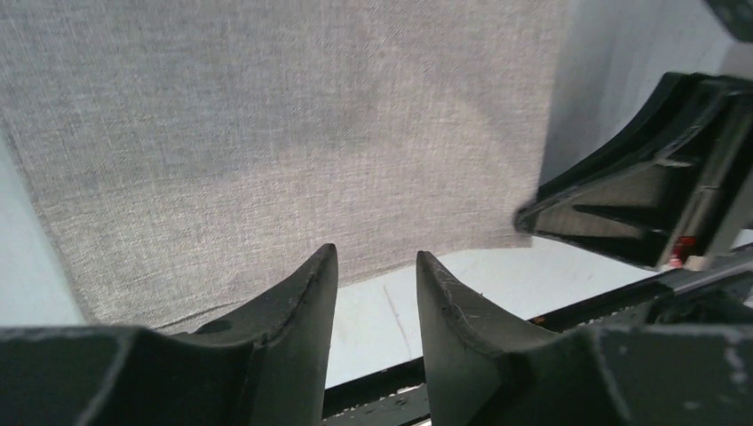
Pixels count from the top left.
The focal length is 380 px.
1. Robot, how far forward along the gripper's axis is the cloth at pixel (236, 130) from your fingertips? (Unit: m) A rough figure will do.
roughly 0.06 m
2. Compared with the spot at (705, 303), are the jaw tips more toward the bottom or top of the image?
top
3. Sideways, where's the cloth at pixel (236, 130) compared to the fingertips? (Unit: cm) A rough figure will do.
6 cm left
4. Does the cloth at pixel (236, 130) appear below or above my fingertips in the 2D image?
above
